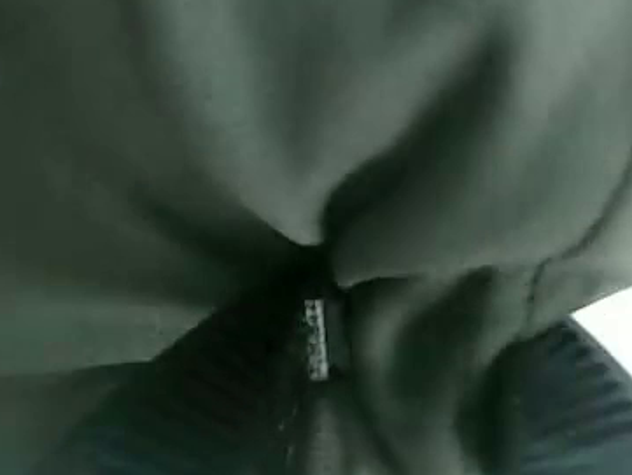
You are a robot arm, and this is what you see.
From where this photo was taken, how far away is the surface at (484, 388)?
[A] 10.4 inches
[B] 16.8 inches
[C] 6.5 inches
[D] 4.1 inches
D
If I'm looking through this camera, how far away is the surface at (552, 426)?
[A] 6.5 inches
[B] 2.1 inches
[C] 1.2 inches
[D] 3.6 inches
D
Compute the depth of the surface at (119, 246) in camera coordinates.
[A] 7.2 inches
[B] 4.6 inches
B
